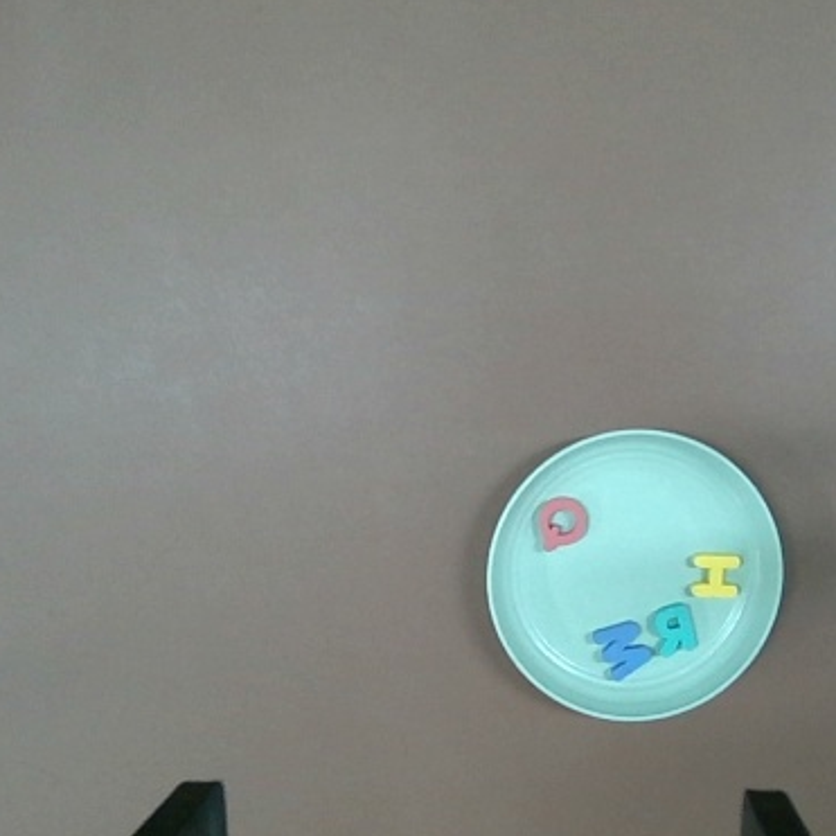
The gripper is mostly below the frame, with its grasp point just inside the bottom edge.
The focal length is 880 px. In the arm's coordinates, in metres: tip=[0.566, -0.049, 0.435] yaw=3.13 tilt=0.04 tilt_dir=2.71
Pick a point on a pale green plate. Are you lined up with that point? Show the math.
Pale green plate: pixel (526, 609)
Where the gripper would land: (502, 532)
Offset right in the image ~ 0.015 m
Offset up in the image ~ -0.056 m
Image right, in the arm's axes = (cos(yaw), sin(yaw)) = (cos(3.13), sin(3.13)) = (-1.000, 0.012)
Image up, in the arm's axes = (-sin(yaw), cos(yaw)) = (-0.012, -1.000)
Move = offset right * image right + offset up * image up = 0.015 * (-1.000, 0.012) + (-0.056) * (-0.012, -1.000) = (-0.014, 0.056) m
New position = tip + move = (0.566, -0.049) + (-0.014, 0.056) = (0.552, 0.007) m
Length of the move = sqrt((-0.014)**2 + 0.056**2) = 0.058 m
Lined up (within 0.02 m)? 0.058 >= 0.02, so no
